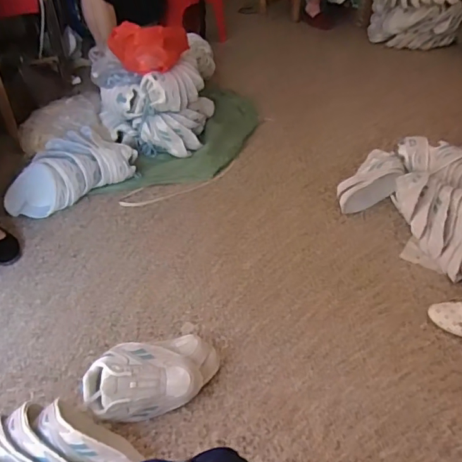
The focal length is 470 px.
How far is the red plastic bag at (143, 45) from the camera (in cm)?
151.2
